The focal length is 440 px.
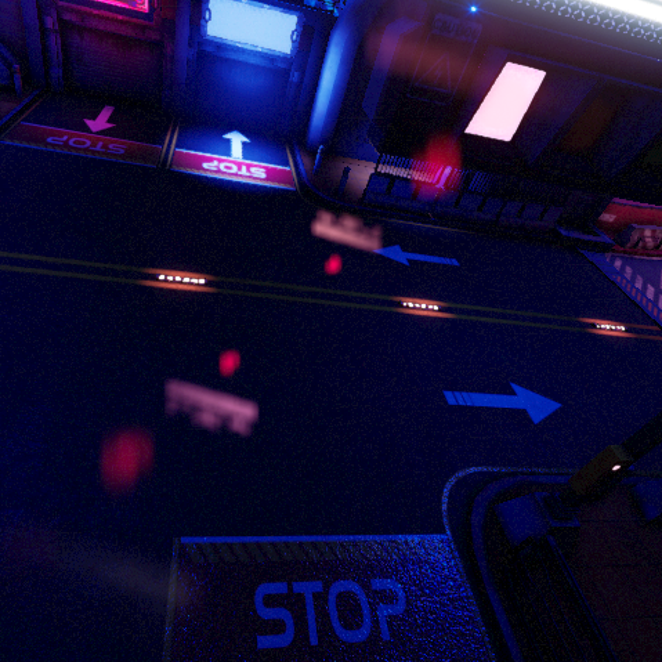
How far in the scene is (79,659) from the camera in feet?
16.2

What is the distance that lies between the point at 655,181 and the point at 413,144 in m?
1.78

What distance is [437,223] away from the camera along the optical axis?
16.2 metres

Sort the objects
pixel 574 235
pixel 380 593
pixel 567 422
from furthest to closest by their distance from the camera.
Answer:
pixel 574 235
pixel 567 422
pixel 380 593

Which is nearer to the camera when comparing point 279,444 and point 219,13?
point 279,444

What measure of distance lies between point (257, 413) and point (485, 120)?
255 inches

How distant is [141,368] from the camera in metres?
8.01

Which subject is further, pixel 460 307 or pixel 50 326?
pixel 460 307

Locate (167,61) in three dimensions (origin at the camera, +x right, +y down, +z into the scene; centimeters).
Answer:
(-654, -1079, 1655)

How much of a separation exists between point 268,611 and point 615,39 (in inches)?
263

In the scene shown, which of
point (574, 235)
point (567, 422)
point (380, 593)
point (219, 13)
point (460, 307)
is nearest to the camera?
point (380, 593)

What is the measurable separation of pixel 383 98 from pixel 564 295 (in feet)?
47.2

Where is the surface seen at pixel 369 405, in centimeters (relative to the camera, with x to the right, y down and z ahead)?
(72, 146, 902)

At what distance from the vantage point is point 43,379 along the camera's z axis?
285 inches

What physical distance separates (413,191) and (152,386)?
1169cm

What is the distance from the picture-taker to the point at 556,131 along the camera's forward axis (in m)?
2.57

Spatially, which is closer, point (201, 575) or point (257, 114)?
point (201, 575)

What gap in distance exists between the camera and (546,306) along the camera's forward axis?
14.0 m

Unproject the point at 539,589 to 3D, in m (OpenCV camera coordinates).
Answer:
(3.03, 3.79, 7.10)

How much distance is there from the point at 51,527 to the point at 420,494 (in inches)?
223

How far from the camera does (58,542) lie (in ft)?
18.6

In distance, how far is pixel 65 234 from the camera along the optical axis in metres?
10.2

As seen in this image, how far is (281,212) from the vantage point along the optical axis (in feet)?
45.7
